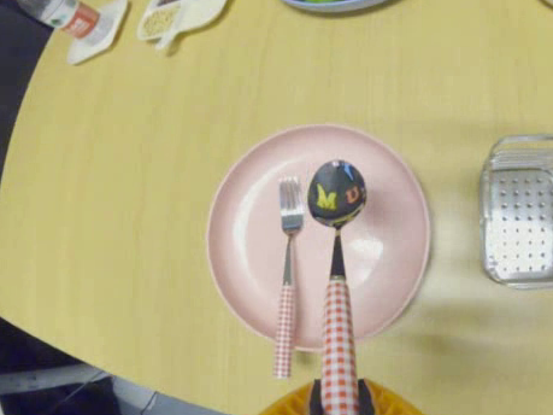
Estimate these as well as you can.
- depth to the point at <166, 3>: 506 mm
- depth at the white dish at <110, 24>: 550 mm
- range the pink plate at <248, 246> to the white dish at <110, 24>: 517 mm
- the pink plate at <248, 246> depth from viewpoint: 361 mm
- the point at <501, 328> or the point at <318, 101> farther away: The point at <318, 101>
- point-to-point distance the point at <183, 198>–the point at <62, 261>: 240 mm
